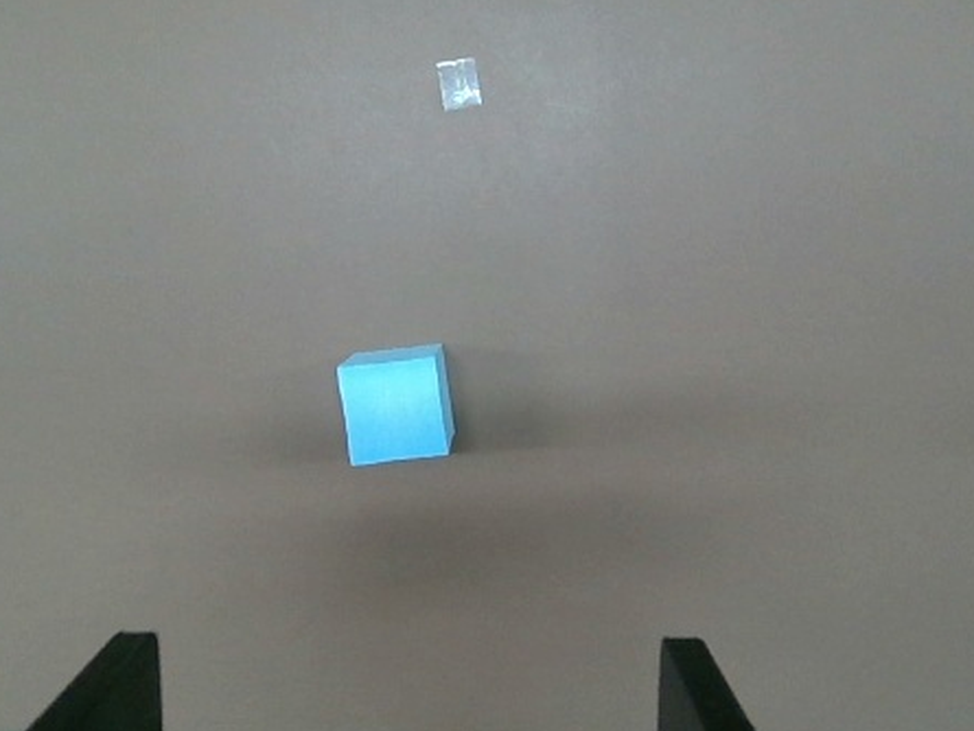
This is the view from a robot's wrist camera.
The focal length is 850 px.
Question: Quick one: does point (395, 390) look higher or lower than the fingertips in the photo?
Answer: higher

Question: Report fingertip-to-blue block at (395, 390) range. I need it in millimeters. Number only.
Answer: 331

